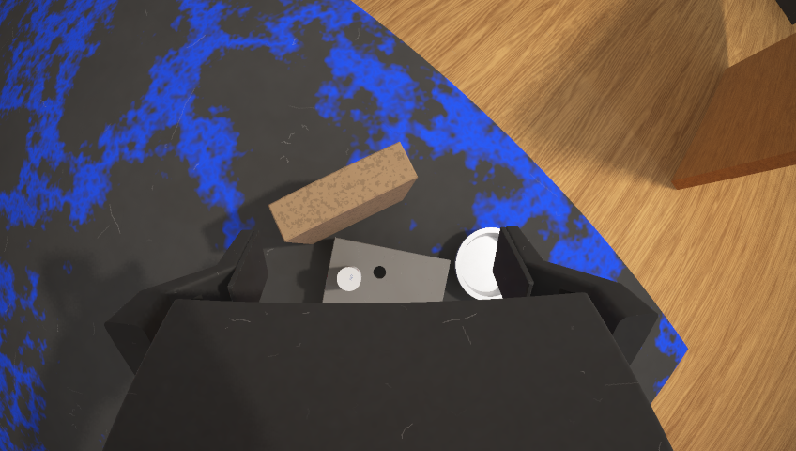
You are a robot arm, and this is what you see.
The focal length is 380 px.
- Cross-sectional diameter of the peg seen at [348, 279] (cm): 1.7
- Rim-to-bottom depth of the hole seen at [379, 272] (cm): 1.5
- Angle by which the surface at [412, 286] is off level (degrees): 0
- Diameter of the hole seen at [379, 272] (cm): 1.0
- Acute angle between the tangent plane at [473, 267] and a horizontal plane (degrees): 0
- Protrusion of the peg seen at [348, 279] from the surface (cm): 2.3
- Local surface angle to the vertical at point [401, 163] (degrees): 90
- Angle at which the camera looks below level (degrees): 84
